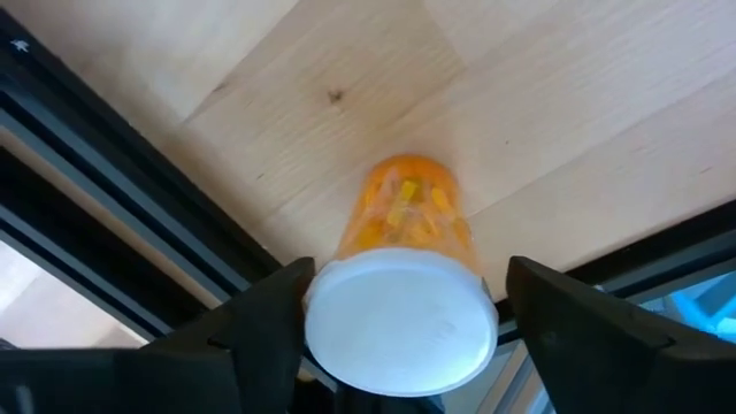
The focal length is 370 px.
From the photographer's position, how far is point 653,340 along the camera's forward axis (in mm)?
60

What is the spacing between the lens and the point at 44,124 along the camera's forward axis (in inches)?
4.79

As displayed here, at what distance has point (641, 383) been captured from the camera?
5.8 centimetres

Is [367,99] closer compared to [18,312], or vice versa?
[367,99]

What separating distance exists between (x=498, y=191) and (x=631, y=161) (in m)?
0.044

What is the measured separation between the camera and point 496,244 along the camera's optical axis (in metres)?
0.150

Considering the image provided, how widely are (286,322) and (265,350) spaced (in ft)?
0.037

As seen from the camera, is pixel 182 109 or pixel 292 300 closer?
pixel 292 300

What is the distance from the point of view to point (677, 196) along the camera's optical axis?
0.130 m

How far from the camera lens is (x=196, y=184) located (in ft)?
0.495

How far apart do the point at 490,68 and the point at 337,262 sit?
3.05 inches

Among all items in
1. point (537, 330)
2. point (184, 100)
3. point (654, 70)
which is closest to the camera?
point (537, 330)

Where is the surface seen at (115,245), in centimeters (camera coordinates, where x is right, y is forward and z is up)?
(-11.5, 16.6, -1.6)

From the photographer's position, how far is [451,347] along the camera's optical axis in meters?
0.083

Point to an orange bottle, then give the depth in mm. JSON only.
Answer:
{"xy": [403, 224], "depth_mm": 90}

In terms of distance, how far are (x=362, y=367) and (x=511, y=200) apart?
0.084 meters

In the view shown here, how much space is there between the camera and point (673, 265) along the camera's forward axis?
14.2cm

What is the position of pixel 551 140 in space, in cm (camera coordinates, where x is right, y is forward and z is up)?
(6.1, 12.4, 2.4)
